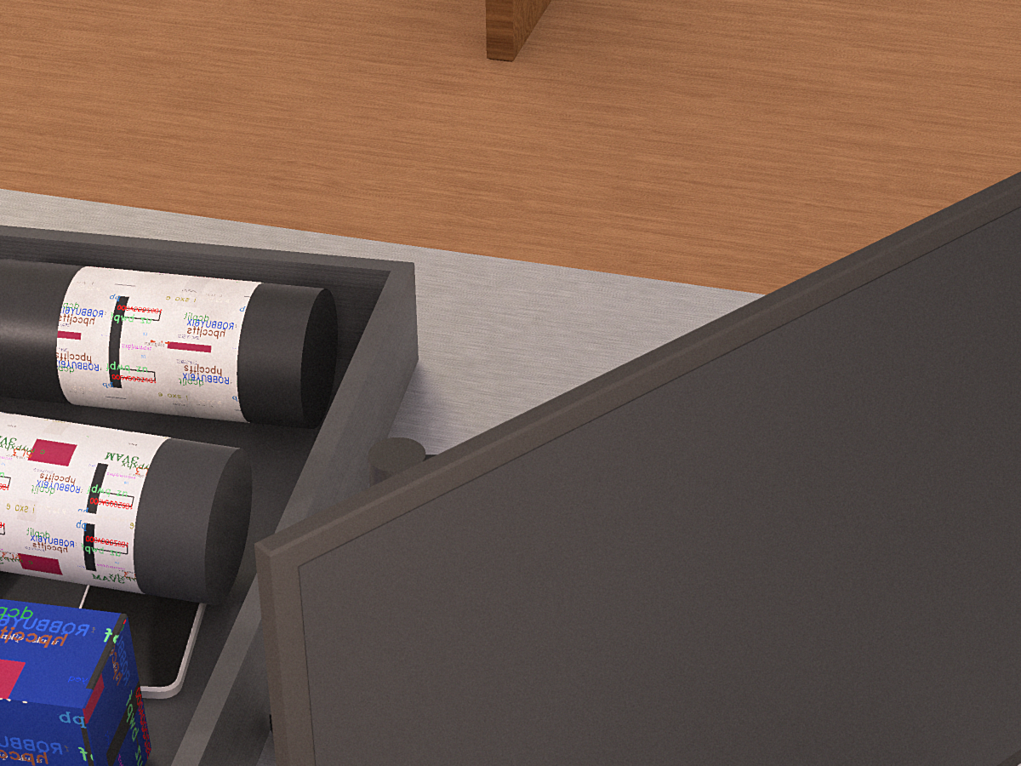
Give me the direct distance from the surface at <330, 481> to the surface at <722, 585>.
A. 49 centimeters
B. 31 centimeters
A.
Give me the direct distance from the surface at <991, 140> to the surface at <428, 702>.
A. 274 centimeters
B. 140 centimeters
A.
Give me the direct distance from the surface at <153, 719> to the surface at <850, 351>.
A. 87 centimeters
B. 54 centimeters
B.
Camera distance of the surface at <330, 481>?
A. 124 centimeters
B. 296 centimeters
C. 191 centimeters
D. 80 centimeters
A.
